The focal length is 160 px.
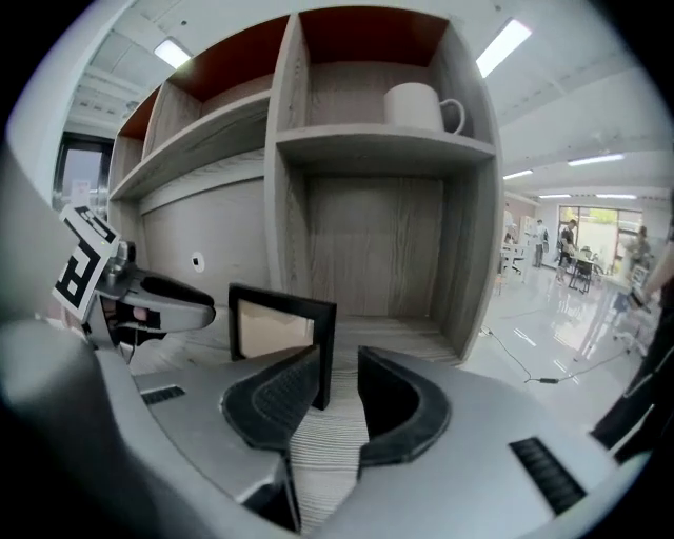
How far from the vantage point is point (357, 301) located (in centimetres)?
31.7

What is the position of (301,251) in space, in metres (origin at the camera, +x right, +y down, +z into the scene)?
(-0.060, -0.027, 0.248)

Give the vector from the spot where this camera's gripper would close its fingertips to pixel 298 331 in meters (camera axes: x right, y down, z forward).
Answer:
(-0.031, 0.006, 0.034)

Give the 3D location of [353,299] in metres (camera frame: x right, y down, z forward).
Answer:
(0.028, 0.063, 0.316)

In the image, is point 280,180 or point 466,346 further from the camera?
point 466,346

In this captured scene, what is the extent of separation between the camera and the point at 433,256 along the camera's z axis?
277 millimetres

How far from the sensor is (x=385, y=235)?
0.912 feet

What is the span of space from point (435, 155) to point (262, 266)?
1.145ft

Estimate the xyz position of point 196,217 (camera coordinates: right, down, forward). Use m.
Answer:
(-0.348, -0.124, 0.299)

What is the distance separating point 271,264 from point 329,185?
18.2 cm

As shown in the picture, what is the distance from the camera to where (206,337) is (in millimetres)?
229

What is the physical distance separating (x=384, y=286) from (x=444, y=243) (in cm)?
13.8

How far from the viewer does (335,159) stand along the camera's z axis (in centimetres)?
18.4

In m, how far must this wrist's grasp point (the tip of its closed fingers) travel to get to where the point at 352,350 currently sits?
0.142

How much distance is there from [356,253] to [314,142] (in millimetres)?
193

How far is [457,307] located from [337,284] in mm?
215

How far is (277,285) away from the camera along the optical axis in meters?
0.172

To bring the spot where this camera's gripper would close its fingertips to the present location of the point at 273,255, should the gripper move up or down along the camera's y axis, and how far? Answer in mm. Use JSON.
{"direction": "up", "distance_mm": 67}

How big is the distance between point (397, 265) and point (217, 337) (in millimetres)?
362

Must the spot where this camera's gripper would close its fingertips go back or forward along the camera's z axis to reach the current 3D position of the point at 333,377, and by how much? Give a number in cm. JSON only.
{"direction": "forward", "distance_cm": 7.2}

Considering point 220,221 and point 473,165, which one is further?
point 220,221

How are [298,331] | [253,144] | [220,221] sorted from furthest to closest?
[220,221]
[253,144]
[298,331]

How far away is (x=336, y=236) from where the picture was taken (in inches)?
11.27

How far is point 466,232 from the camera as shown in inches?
7.54

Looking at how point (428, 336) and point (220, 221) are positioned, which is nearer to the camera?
point (428, 336)

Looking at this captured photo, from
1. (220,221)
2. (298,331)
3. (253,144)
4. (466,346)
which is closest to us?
(298,331)

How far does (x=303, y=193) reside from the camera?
0.792ft
